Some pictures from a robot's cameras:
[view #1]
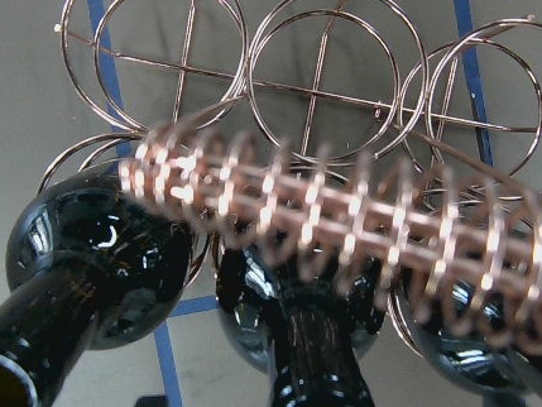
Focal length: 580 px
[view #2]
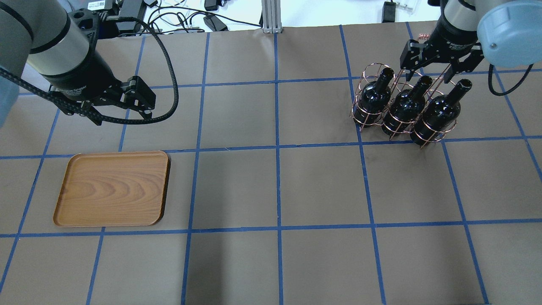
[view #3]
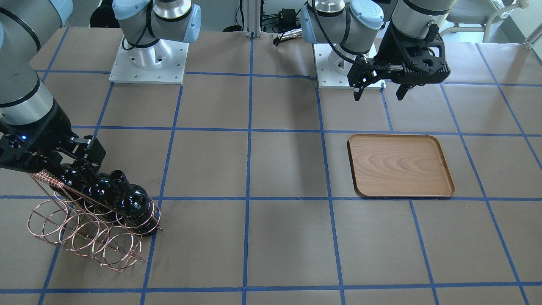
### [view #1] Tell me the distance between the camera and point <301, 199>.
0.075 m.

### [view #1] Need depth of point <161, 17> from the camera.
0.379 m.

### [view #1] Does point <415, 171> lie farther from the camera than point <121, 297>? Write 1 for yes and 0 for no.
1

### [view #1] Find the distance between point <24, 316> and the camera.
0.156 m.

